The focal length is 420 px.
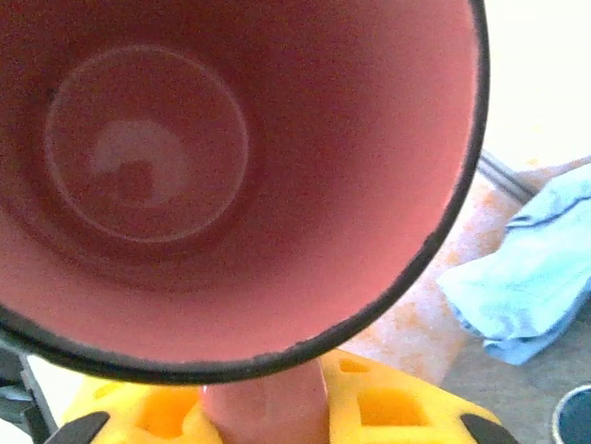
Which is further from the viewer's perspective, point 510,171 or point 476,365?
point 510,171

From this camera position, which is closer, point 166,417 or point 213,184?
point 166,417

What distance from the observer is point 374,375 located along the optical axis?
0.076 m

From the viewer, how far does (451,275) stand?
65.2cm

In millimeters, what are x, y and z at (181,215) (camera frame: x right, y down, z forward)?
(-39, -2, 142)

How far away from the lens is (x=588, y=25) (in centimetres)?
48.3

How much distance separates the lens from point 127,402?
6.5cm

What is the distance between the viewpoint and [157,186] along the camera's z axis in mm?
141

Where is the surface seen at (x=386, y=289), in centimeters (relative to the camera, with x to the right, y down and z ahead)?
(1.3, 1.0, 6.2)

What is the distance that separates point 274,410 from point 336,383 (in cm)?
1.5

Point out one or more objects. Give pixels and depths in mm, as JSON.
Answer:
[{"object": "handle", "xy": [259, 396], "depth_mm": 62}]

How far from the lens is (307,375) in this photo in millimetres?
67

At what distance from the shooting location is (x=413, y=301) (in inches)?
31.52

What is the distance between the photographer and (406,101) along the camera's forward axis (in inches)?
3.14

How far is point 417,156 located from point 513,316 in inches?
23.51

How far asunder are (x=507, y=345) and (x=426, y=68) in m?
0.615

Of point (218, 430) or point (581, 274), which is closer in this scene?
point (218, 430)

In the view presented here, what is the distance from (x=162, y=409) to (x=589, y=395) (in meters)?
0.442
